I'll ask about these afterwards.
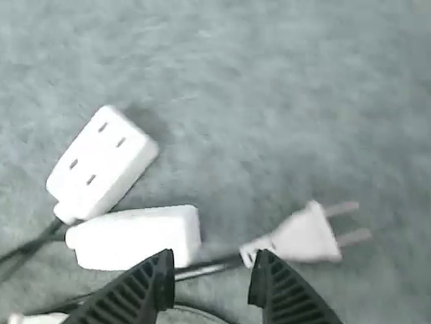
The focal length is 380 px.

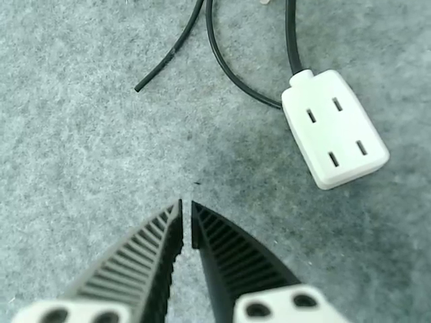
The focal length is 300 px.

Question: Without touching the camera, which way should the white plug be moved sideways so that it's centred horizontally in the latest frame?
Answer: left

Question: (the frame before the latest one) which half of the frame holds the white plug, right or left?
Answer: left

